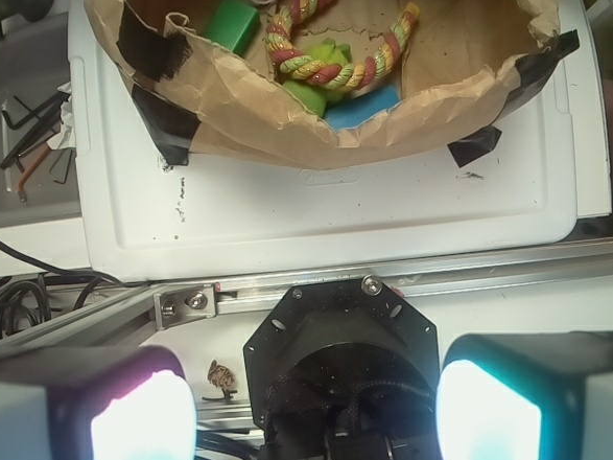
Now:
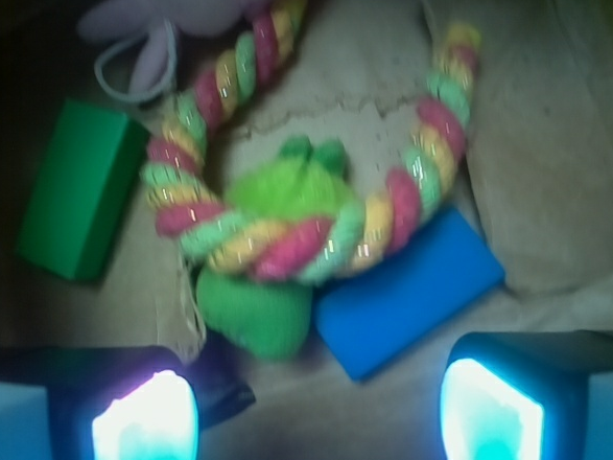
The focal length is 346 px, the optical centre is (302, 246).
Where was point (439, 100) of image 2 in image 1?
[393, 33]
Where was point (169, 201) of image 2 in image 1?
[280, 47]
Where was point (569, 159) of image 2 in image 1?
[448, 75]
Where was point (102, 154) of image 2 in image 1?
[241, 24]
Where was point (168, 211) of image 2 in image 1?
[281, 51]
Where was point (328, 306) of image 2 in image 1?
[331, 110]
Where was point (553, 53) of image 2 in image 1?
[455, 26]
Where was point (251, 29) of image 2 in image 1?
out of view
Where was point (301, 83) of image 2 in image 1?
[336, 14]
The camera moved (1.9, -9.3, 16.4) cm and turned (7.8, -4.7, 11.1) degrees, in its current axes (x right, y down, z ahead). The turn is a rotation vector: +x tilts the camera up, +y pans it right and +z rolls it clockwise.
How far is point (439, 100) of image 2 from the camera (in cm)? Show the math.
Same point in image 1: (393, 33)
Lens distortion: too large to triangulate
Depth ≈ 11.2 cm
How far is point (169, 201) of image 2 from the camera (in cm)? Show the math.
Same point in image 1: (280, 47)
Lens distortion: small
Without the rotation = (280, 47) rotated by (-7.8, 4.7, -11.1) degrees = (278, 111)
Shift in x = 278 − 169 = 109 px
Pixels from centre = 278 − 302 = -24 px
Depth = (focal length × move right − pixels from centre × move ahead) ÷ shift = (346 × 1.9 − (-24) × 16.4) ÷ 109 = (657.4 − (-393.6)) ÷ 109 = 1051 ÷ 109 = 9.6 cm
